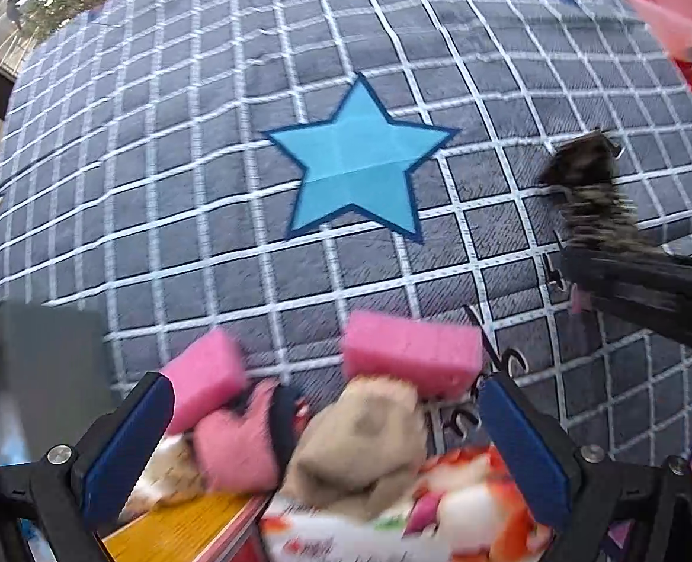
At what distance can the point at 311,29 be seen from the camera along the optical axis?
256mm

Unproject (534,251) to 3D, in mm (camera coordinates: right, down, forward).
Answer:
(124, -18, 216)

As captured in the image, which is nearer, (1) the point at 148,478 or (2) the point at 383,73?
(1) the point at 148,478

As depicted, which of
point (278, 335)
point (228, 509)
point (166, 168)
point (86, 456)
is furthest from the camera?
point (166, 168)

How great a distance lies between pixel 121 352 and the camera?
232 millimetres

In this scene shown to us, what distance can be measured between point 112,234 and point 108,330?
76 mm

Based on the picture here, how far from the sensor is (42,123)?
0.916 ft

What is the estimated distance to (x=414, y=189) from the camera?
0.23m

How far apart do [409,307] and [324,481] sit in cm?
11.7

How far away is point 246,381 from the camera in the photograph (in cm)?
19.4

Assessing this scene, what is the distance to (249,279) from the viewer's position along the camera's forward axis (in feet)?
0.77

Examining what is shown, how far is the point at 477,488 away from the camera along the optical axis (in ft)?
0.48

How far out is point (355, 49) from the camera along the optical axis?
0.816 feet

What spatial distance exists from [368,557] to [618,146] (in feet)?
1.07

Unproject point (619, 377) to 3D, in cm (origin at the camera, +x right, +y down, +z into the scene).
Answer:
(19.5, 6.9, 19.9)

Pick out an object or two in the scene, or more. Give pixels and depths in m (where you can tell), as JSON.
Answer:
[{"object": "yellow-and-red carton", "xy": [193, 538], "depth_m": 0.128}, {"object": "pink basin", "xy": [667, 10]}, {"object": "blue star", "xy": [359, 164], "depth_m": 0.237}, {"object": "printed snack bag", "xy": [424, 549], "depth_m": 0.138}, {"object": "pink plush toy", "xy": [240, 443], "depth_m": 0.167}, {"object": "checked mat", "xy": [193, 117], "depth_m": 0.255}]

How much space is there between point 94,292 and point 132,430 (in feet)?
0.73

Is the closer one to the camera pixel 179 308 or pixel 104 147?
pixel 179 308
